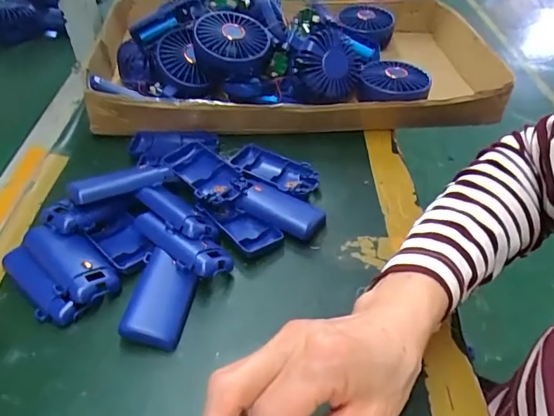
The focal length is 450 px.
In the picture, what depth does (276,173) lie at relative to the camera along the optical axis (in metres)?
0.483

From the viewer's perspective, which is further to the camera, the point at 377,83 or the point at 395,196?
the point at 377,83

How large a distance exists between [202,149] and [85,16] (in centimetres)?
33.0

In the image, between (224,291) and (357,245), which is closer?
(224,291)

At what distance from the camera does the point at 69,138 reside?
521 mm

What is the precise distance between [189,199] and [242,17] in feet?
0.855

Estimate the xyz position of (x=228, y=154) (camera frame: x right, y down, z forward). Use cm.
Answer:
(-5.5, -6.2, 51.5)

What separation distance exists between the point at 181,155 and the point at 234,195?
8.3cm

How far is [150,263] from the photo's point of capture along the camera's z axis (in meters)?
0.373

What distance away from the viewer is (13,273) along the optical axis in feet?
1.230

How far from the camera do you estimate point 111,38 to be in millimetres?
645

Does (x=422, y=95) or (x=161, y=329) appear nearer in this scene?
(x=161, y=329)

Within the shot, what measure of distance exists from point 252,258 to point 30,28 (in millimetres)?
668

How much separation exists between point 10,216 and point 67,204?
7.7 centimetres

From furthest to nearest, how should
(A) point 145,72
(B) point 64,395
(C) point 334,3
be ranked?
(C) point 334,3, (A) point 145,72, (B) point 64,395

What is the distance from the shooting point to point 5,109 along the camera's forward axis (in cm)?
72.9

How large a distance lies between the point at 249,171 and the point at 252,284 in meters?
0.137

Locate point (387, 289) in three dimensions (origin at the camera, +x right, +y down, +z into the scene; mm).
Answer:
(67, 50, 274)

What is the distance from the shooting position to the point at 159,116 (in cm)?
50.7

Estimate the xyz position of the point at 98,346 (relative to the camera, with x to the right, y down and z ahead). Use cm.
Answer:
(-13.0, 10.1, 32.9)

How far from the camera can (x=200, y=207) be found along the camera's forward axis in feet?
1.369

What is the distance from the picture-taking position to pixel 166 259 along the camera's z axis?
37.0cm

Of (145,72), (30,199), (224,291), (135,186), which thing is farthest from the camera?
(145,72)
